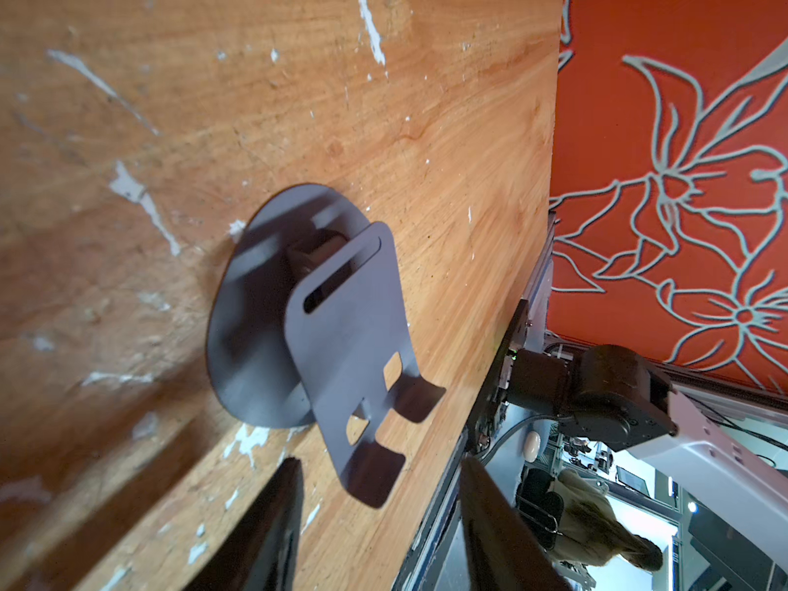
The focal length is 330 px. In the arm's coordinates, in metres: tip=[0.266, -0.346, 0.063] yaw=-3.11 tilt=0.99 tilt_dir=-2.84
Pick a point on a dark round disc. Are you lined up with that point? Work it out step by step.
Dark round disc: pixel (253, 374)
Spot straight below the gripper: (279, 419)
Error right in the picture ≈ -0.009 m
Error up in the picture ≈ 0.020 m
Picture right, in the arm's axes = (cos(yaw), sin(yaw)) = (cos(-3.11), sin(-3.11)) = (-1.000, -0.032)
Picture up, in the arm's axes = (-sin(yaw), cos(yaw)) = (0.032, -1.000)
Move = error right · picture right + error up · picture up = -0.009 · (-1.000, -0.032) + 0.020 · (0.032, -1.000) = (0.010, -0.020) m
Target = tip + move = (0.266, -0.346) + (0.010, -0.020) = (0.276, -0.366) m
Distance to move = √(0.010² + (-0.020)²) = 0.022 m
Lined up (within 0.02 m)? 0.022 ≥ 0.02, so no
